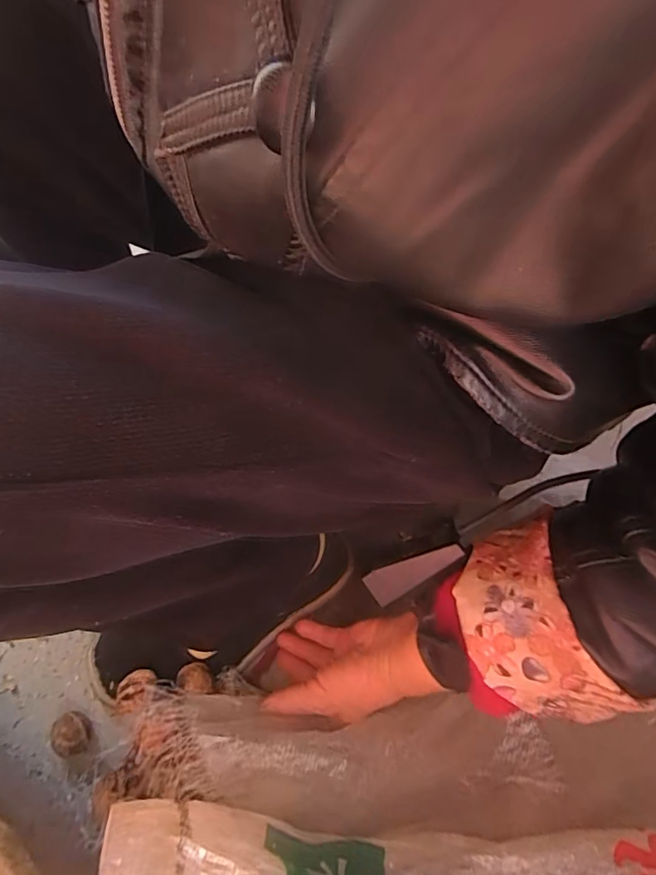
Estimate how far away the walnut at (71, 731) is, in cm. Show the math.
Edge pixels: (71, 710), (71, 756)
Real size ≈ 3.6 cm
Size in pixels = 756 - 710 = 46 px
Focal length ≈ 490 px
Depth = focal length × real size / size in pixels = 490 × 3.6 / 46 = 38.3 cm
